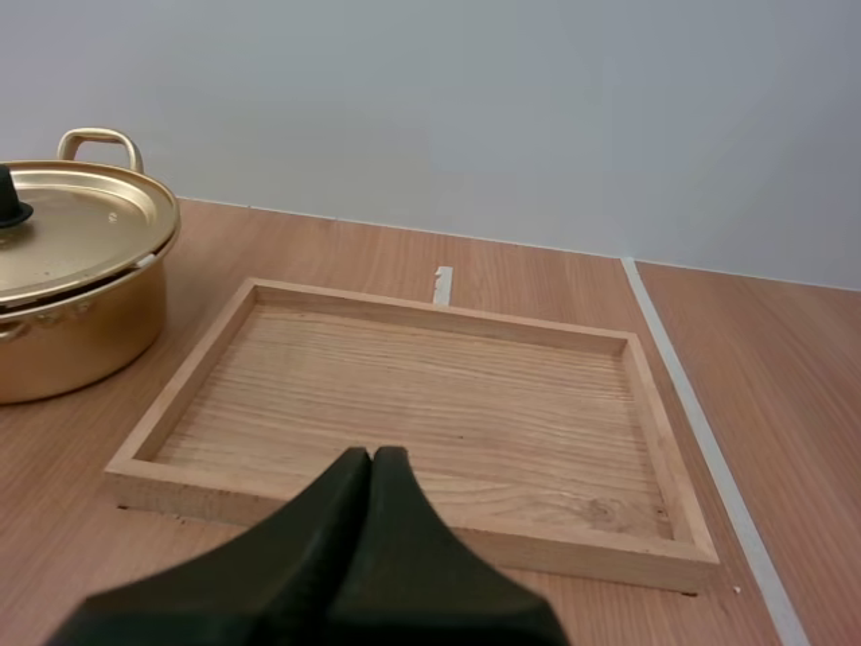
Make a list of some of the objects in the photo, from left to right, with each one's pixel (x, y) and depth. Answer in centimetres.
1. gold metal pot: [84, 248], 26.5 cm
2. wooden tray: [550, 447], 27.6 cm

